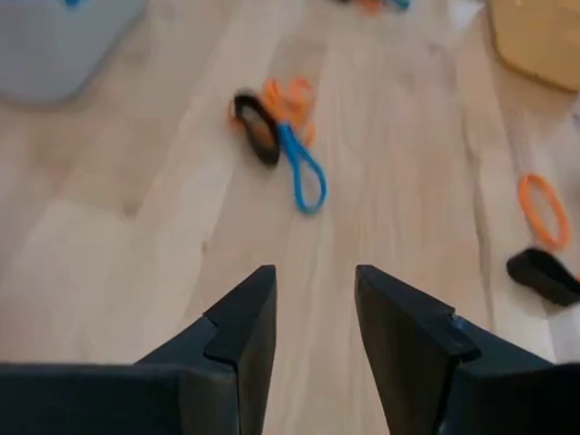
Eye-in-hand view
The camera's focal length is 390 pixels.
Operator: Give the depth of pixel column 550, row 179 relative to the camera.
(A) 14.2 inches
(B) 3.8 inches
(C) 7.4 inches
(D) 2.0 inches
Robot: A
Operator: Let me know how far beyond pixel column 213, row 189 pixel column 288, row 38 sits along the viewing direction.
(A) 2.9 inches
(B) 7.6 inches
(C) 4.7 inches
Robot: C
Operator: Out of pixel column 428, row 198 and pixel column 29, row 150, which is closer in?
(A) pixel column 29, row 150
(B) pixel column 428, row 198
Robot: A
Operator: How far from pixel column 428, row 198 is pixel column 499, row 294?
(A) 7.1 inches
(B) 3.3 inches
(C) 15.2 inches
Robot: B
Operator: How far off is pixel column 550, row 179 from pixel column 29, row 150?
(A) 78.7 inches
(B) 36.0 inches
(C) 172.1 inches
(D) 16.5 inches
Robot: D
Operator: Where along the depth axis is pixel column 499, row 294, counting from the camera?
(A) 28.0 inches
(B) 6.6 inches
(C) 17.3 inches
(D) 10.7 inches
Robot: D
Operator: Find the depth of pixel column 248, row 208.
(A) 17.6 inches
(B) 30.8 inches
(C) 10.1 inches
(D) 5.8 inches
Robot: C
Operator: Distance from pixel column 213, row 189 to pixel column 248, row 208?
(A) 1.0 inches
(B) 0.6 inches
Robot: A
